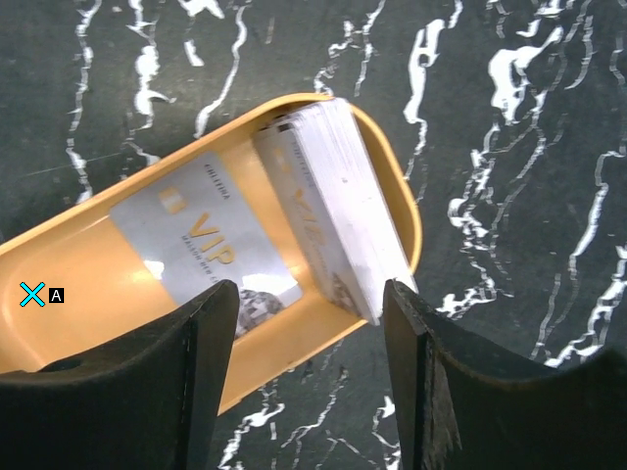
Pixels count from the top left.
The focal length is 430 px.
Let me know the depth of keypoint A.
18.9 centimetres

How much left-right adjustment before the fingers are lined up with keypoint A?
Left by 12.5 centimetres

